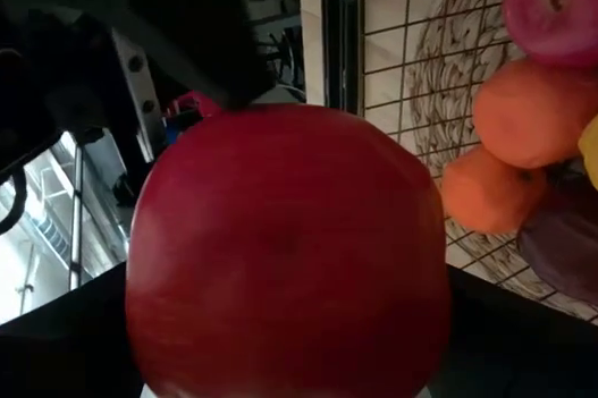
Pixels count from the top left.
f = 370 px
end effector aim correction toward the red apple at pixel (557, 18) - right: 14.4 cm; up: 7.7 cm
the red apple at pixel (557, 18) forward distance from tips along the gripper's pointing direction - 10.7 cm
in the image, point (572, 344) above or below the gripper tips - below
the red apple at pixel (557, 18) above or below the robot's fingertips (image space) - above
